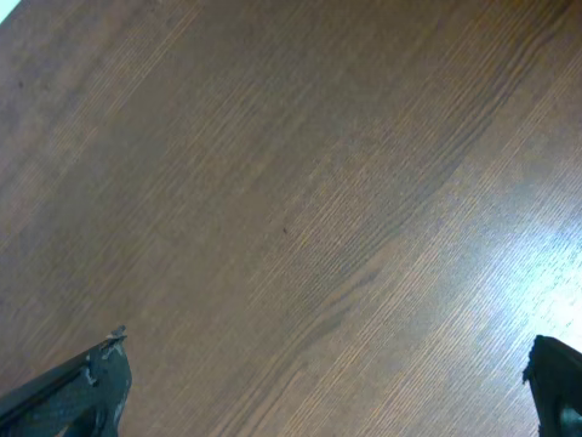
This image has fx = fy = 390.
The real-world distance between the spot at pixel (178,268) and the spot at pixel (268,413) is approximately 144mm.
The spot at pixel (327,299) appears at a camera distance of 335mm.
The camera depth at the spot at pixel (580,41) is 334mm.
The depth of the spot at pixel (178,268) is 352mm.
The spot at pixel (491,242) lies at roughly 325mm from the camera.
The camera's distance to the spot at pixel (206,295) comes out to 347mm.
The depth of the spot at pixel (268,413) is 331mm.
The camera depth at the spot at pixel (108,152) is 370mm.
